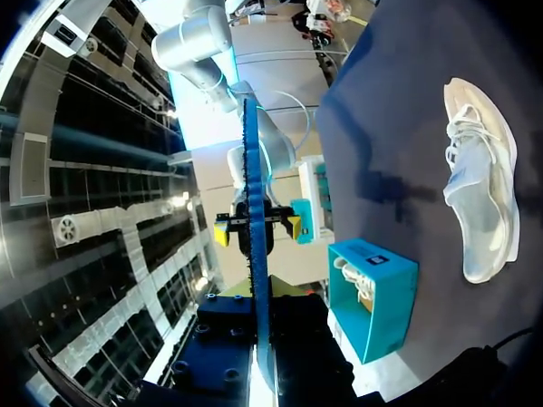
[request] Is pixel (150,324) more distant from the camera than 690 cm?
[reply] no
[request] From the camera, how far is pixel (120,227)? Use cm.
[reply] around 338.6 cm
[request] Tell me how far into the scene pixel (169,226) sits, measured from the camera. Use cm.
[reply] around 539.0 cm
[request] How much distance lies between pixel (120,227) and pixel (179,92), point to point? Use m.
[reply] around 3.658 m
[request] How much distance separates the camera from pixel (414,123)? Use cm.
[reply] around 30.7 cm
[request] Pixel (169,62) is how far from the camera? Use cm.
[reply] around 30.3 cm
